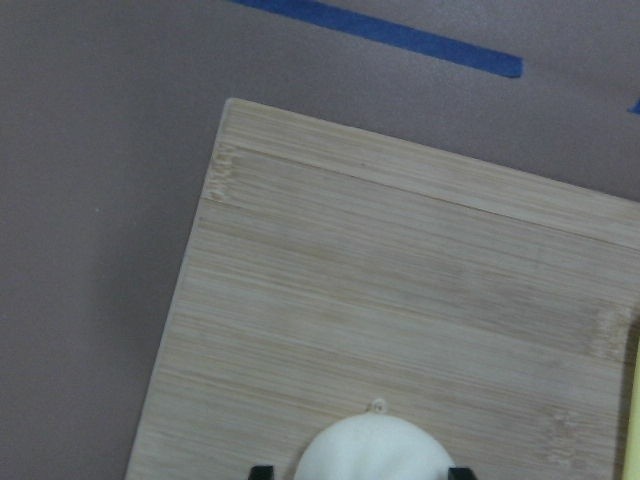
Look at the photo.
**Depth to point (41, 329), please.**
Roughly 186 millimeters.

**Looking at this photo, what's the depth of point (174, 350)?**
The camera is 175 millimeters from point (174, 350).

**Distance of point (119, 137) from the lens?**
About 191 millimeters.

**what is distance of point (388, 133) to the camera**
197 millimeters, roughly.

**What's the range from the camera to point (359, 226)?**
Estimated at 180 millimeters.

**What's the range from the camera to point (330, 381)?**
Looks like 177 millimeters.

